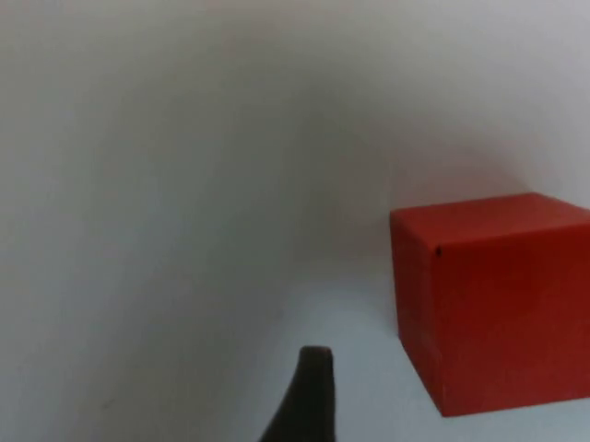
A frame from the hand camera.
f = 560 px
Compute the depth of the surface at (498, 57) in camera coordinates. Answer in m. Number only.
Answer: 0.183
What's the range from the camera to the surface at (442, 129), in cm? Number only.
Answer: 18.7
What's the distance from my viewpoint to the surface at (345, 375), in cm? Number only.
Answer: 20.3
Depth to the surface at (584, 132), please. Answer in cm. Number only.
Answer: 19.0
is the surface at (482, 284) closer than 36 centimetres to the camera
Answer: Yes.
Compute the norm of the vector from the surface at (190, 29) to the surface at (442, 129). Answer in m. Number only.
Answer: 0.087
